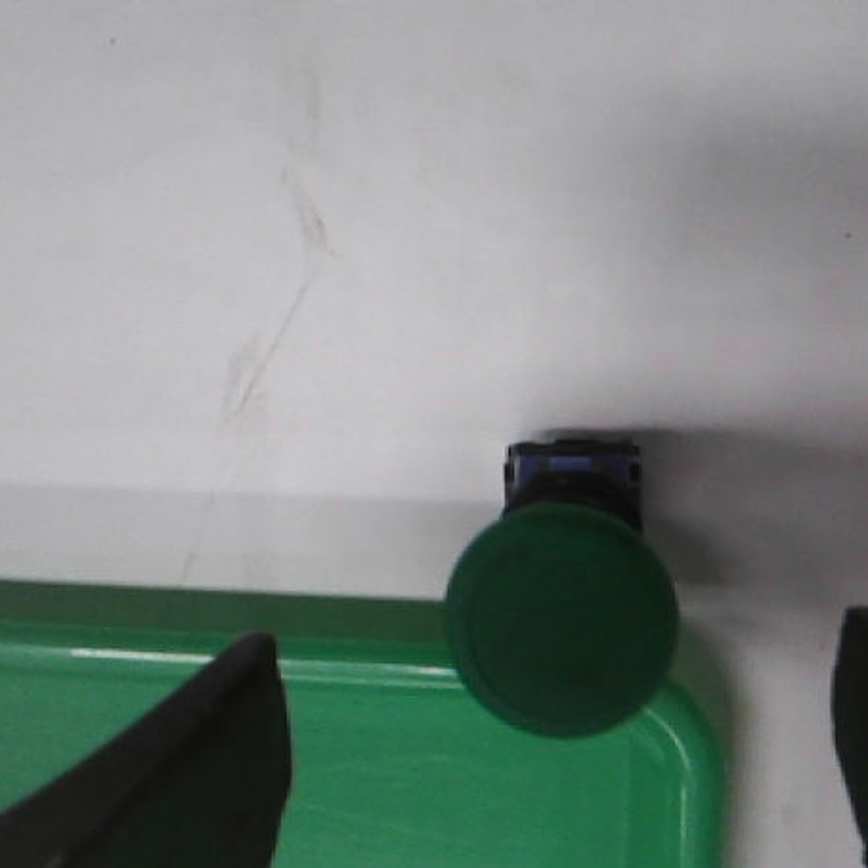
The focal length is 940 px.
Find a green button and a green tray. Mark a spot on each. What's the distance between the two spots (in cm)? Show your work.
Green button: pixel (563, 616), depth: about 15.5 cm
Green tray: pixel (434, 811), depth: about 24.4 cm
Gap across the image: about 7.4 cm
Depth gap = 24.4 - 15.5 = 8.9 cm
Straight-line distance = sqrt(gap across the image^2 + depth gap^2) = sqrt(7.4^2 + 8.9^2) = 11.6 cm
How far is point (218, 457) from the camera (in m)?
0.232
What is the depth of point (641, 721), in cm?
21.7
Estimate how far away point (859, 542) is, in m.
0.227
